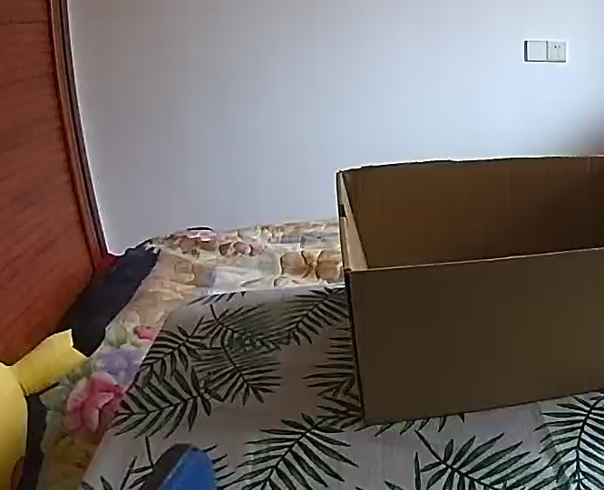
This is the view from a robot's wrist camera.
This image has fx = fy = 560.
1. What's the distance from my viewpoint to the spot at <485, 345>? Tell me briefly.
Seen from the camera, the spot at <485, 345> lies at a depth of 0.35m.
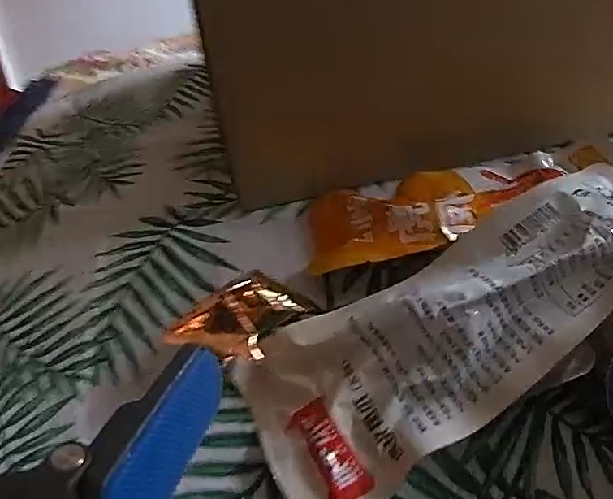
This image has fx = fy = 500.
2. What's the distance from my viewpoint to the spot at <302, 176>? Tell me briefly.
Seen from the camera, the spot at <302, 176> lies at a depth of 0.26m.
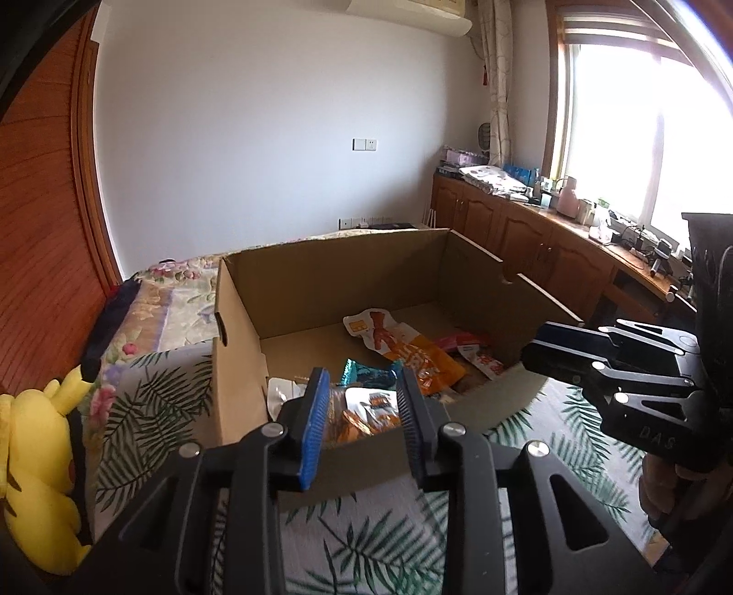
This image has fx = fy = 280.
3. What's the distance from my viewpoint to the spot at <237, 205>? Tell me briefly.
Seen from the camera, the spot at <237, 205> lies at a depth of 1.71m.
